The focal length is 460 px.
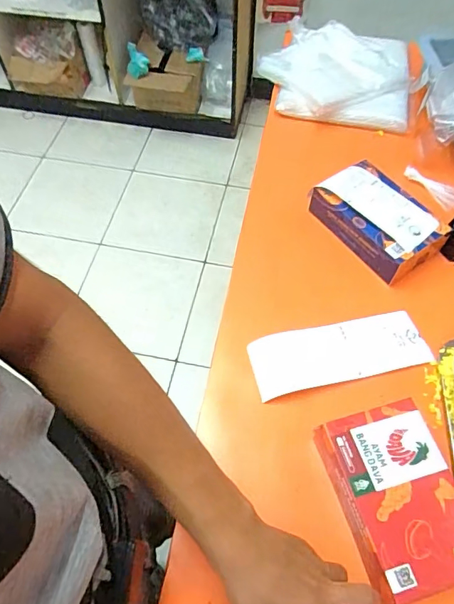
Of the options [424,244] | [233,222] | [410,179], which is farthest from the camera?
[233,222]

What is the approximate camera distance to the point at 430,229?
64.0 centimetres

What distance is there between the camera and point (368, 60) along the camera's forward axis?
0.858 metres

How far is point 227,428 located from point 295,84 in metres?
0.645

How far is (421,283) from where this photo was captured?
0.659 meters

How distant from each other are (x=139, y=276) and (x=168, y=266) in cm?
11.8

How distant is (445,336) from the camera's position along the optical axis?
615mm

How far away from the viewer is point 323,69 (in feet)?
2.678

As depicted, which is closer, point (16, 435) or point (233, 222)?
point (16, 435)

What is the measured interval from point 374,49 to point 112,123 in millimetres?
1335

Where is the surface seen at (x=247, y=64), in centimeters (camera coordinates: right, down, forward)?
(9.0, -101.9, 194.9)

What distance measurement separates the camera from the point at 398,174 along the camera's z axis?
0.768 metres

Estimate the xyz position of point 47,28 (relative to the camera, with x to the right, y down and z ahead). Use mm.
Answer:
(-648, -990, 1643)

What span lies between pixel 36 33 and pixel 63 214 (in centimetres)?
67.0

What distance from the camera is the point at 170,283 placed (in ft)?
5.421

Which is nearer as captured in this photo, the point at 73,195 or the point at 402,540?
the point at 402,540

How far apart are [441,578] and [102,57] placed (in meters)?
1.863

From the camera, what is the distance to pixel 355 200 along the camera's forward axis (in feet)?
2.186

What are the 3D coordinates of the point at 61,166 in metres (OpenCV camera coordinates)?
(-0.671, -0.550, 1.846)

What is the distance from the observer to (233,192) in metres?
1.732

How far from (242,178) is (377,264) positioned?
1.199m

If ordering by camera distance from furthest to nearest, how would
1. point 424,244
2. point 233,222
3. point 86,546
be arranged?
point 233,222
point 424,244
point 86,546

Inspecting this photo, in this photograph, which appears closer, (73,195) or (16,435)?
(16,435)
